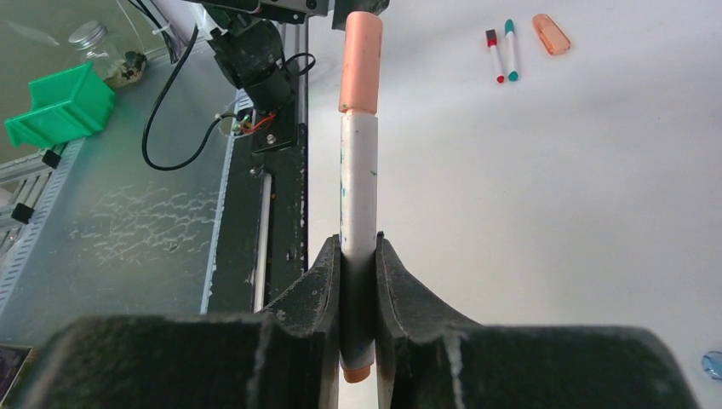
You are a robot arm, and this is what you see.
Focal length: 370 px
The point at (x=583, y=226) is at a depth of 35.5 cm.
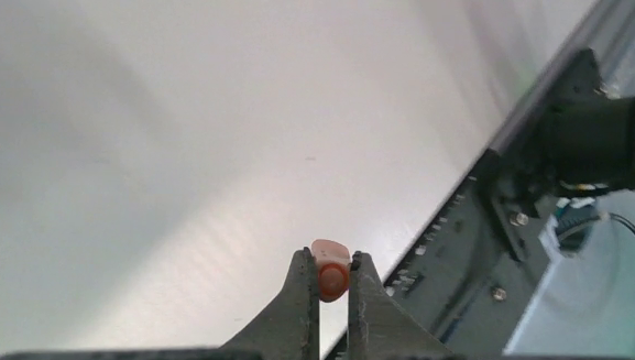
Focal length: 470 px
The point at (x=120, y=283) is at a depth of 17.7 cm.
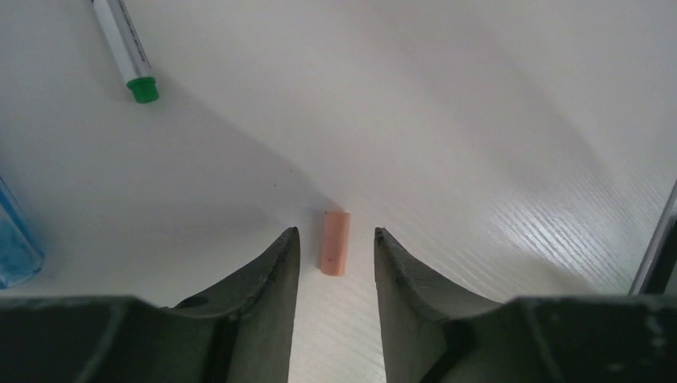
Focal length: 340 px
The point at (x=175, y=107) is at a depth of 14.2 cm.
